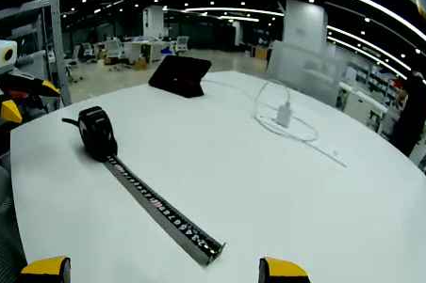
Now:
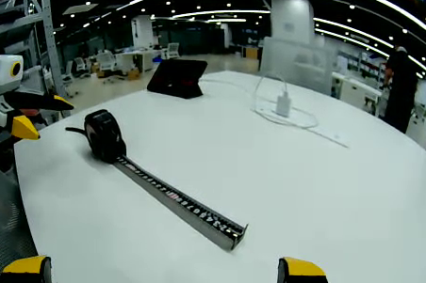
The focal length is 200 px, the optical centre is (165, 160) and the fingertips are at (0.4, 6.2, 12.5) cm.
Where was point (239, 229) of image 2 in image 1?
[216, 246]
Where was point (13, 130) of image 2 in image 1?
[1, 113]
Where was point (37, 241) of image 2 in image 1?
[23, 233]
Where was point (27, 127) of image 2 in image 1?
[14, 112]
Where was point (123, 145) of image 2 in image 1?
[115, 144]
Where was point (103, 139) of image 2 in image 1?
[94, 138]
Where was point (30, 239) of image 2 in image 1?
[18, 229]
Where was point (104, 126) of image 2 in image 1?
[96, 125]
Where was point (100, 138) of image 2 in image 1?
[91, 137]
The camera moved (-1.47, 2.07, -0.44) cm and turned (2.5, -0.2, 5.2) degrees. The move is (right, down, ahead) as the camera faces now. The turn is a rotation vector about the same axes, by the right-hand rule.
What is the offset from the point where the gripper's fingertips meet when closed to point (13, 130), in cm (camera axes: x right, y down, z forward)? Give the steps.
Match in image 1: (1, 113)
Lens distortion: too large to triangulate
Depth by eye ≈ 20.6 cm
Right of the camera ≈ -20.1 cm
Down from the camera ≈ -4.0 cm
Offset = (right, down, depth) − fingertips = (-20.1, -4.0, 20.6) − (0.4, 6.2, 12.5) = (-20.5, -10.2, 8.1) cm
Between the fingers? no
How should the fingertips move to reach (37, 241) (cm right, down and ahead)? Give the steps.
Match in image 1: (23, 233)
Lens distortion: too large to triangulate
Depth by eye ≈ 21.2 cm
Right of the camera ≈ -17.2 cm
Down from the camera ≈ 10.8 cm
Offset = (right, down, depth) − fingertips = (-17.2, 10.8, 21.2) − (0.4, 6.2, 12.5) = (-17.6, 4.6, 8.7) cm
Between the fingers? no
